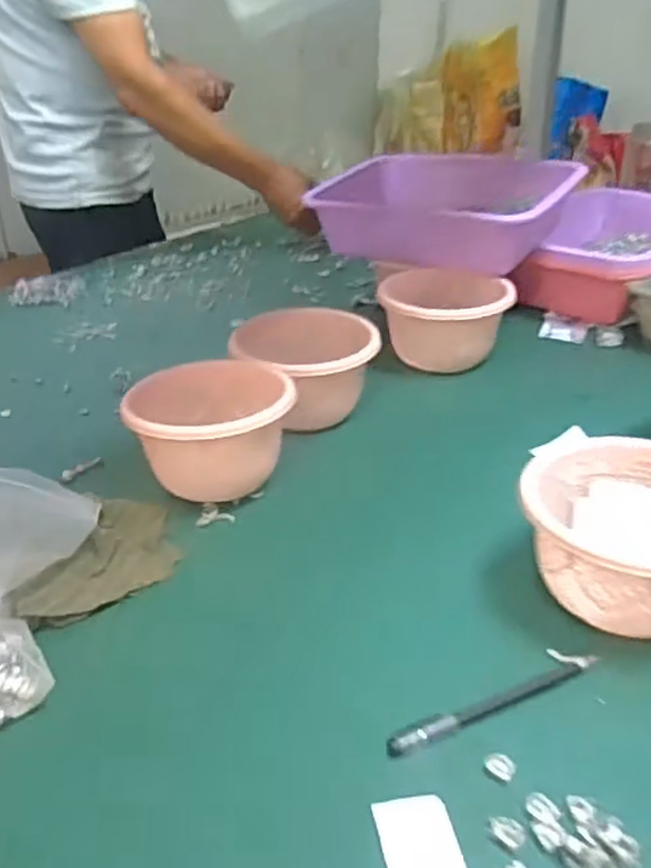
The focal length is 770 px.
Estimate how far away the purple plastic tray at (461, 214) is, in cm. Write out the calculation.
Opposite edges: (305, 196), (558, 220)
Physical size ≈ 31.4 cm
Apparent size = √((558 − 305)² + (220 − 196)²) = 254 px
Distance from the camera = focal length × physical size / apparent size = 770 × 31.4 / 254 = 95.2 cm
